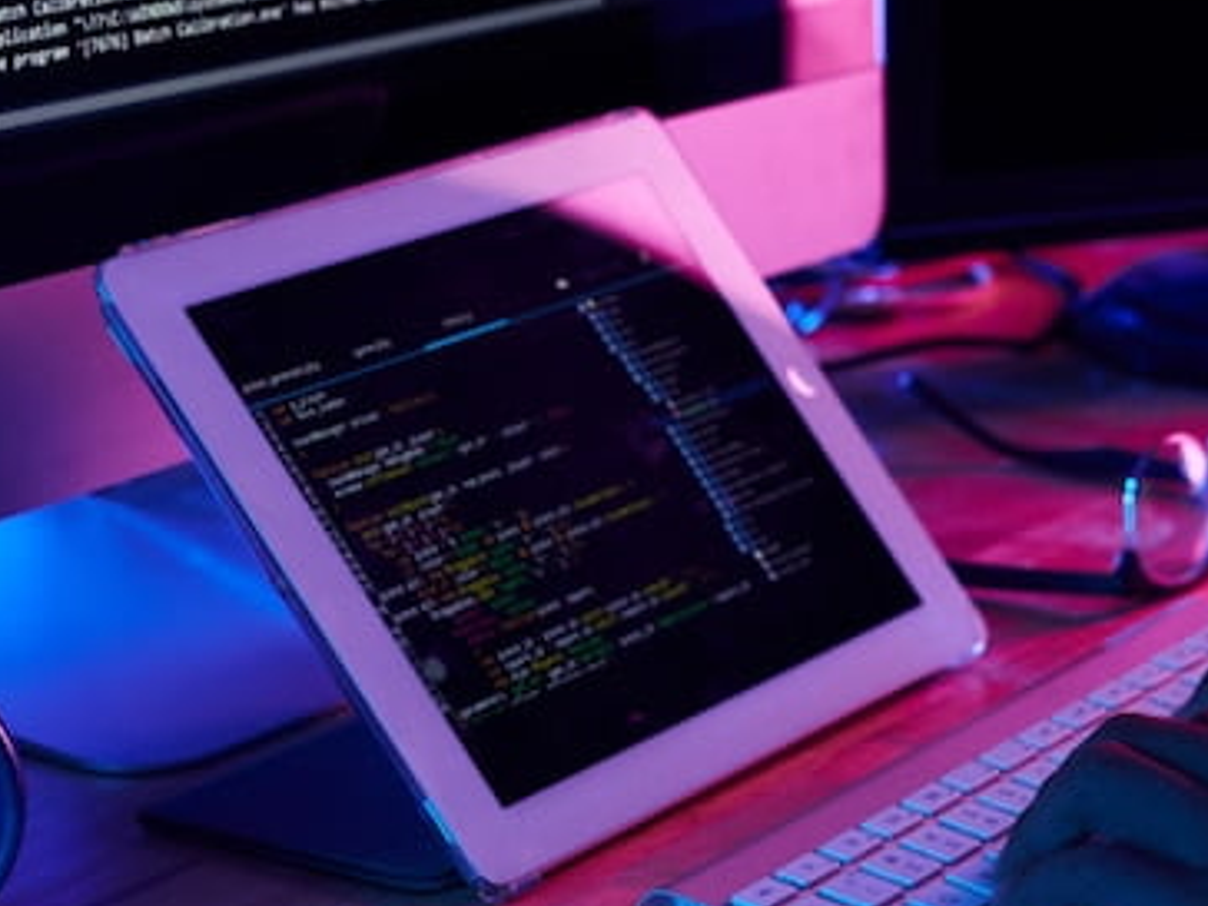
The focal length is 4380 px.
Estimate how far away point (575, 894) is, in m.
1.137
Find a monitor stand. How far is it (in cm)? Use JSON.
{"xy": [101, 625], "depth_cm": 127.7}
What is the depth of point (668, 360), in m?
1.233
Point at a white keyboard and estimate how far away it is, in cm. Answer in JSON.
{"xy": [950, 837], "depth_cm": 113.1}
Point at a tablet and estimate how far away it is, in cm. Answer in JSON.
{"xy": [545, 486], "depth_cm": 118.6}
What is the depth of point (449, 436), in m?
1.171
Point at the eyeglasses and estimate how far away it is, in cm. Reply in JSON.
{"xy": [1156, 496], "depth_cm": 140.5}
